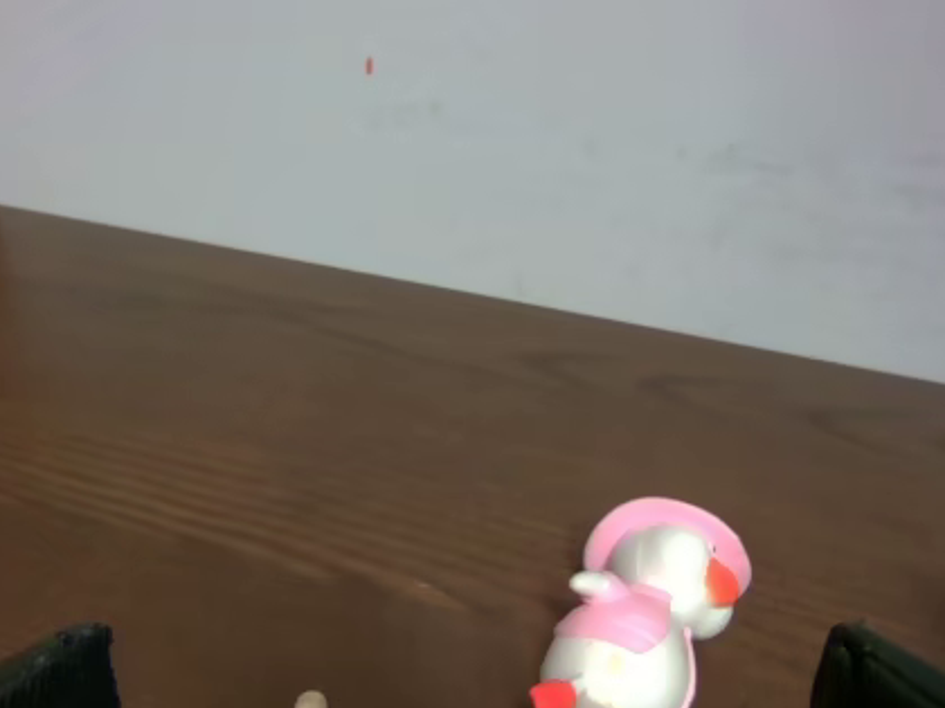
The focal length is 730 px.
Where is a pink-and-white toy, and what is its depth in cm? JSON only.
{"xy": [662, 583], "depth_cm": 28.7}
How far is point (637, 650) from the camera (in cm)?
25.5
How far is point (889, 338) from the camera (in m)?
0.577
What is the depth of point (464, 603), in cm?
32.7
